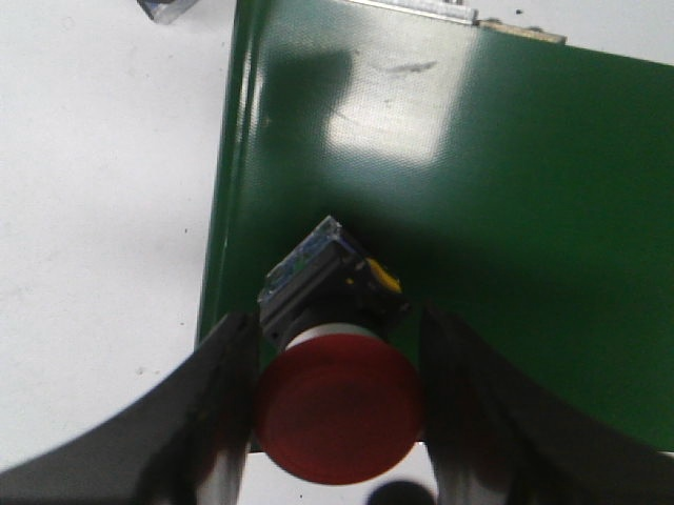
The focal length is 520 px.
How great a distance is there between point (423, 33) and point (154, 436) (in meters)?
0.150

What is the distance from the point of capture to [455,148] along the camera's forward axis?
0.602 feet

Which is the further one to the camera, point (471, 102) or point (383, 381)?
point (471, 102)

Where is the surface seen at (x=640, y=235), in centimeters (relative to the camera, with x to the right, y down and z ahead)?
(11.3, 0.2, 19.5)

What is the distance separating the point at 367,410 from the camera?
0.358 feet

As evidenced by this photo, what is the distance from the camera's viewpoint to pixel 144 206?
0.250 metres

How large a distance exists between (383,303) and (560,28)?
0.173 metres

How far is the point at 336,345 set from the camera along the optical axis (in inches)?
4.29

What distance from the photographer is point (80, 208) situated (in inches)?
9.80

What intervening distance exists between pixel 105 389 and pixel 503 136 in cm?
23.2

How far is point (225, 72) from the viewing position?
0.238 m

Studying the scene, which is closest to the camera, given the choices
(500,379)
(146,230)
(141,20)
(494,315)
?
(500,379)

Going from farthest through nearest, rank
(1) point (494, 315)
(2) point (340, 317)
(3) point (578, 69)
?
(1) point (494, 315), (3) point (578, 69), (2) point (340, 317)

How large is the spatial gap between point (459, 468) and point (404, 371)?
22mm

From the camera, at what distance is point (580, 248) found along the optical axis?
19.5cm

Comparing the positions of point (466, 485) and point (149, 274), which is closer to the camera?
point (466, 485)

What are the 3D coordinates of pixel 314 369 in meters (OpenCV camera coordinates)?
(-0.005, 0.029, 0.106)

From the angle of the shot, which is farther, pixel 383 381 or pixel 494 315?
pixel 494 315

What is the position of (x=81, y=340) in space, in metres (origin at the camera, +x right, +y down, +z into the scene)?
(-0.130, 0.057, 0.264)

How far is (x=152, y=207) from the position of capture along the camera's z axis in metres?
0.251

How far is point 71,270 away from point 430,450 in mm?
208

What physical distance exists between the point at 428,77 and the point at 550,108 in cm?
4.5

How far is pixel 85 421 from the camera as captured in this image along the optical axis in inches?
10.80
